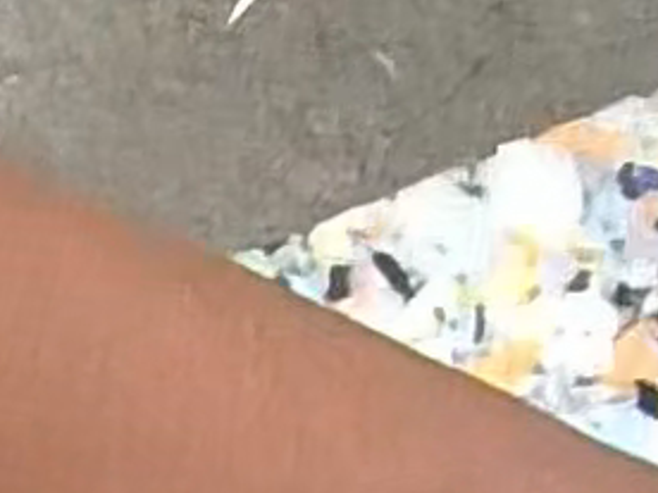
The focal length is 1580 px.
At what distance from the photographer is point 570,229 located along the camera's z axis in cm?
41.3

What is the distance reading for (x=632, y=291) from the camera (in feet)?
1.313

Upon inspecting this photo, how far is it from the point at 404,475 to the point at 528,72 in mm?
261

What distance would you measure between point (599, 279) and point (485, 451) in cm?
15.2

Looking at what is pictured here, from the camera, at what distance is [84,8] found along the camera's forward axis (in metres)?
0.509

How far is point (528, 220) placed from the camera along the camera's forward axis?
1.359 ft

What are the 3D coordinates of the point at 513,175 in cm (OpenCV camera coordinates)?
(5.0, -1.9, 42.4)

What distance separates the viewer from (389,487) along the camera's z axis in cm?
24.3

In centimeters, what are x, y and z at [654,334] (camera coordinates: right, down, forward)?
(8.1, 2.2, 39.4)

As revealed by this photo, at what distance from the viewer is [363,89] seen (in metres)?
0.485

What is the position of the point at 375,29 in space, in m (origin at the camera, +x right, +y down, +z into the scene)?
(0.015, -0.069, 0.502)

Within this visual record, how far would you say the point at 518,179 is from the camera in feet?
1.386

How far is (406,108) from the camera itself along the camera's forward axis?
479 mm

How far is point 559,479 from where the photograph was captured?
0.265 m
